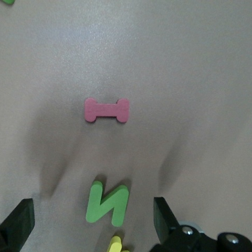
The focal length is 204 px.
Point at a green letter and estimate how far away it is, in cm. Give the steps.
Pixel: (106, 203)
Endpoints: (88, 200), (126, 207)
Apparent size = sqrt((126 - 88)^2 + (207 - 200)^2) = 39 px
Physical size ≈ 3.0 cm
Distance from the camera = focal length * physical size / apparent size = 204 * 3.0 / 39 = 15.7 cm
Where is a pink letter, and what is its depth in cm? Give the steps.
Pixel: (106, 110)
Endpoints: (84, 110), (128, 110)
Apparent size = 128 - 84 = 44 px
Physical size ≈ 3.2 cm
Distance from the camera = focal length * physical size / apparent size = 204 * 3.2 / 44 = 14.8 cm
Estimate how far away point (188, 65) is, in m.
0.155
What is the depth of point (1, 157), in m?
0.157
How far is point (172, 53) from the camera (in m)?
0.153
